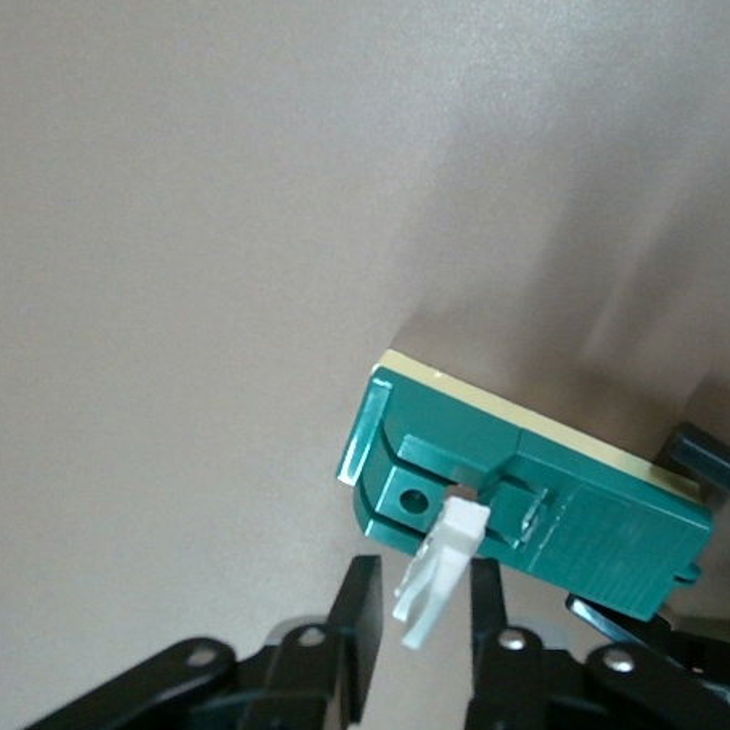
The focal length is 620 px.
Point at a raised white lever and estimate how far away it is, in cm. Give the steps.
Location: (436, 573)
Edge pixels: (405, 624), (474, 501)
Size in the image = √((474 - 405)² + (624 - 501)²) = 141 px
True size ≈ 3.7 cm
Depth = focal length × true size / size in the image = 620 × 3.7 / 141 = 16.3 cm
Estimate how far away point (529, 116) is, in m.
0.18
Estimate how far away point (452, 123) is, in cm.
18.9
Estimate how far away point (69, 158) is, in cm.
21.4
